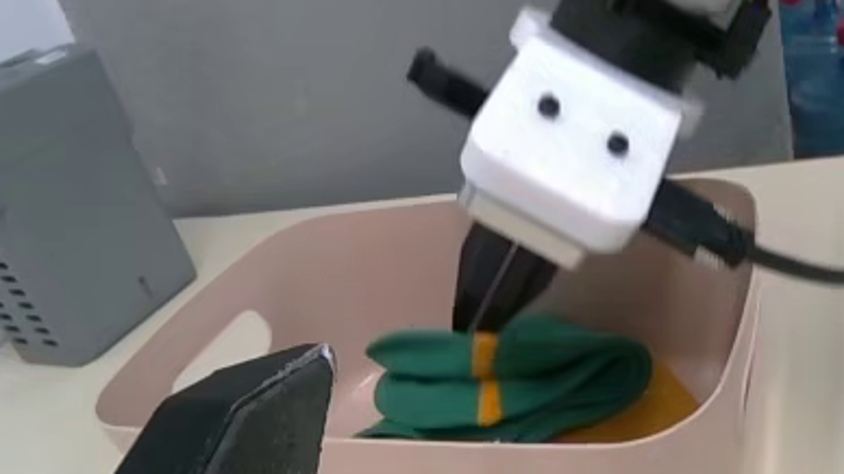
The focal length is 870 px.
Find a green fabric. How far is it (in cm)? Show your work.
Pixel: (564, 377)
Endpoints: (385, 375), (646, 382)
Span in the image = √((646 - 385)² + (382 - 375)²) = 261 px
Physical span ≈ 10.5 cm
Distance = focal length × physical span / span in the image = 870 × 10.5 / 261 = 35.0 cm
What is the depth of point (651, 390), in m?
0.378
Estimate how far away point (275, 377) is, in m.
0.085
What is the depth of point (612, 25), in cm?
24.2
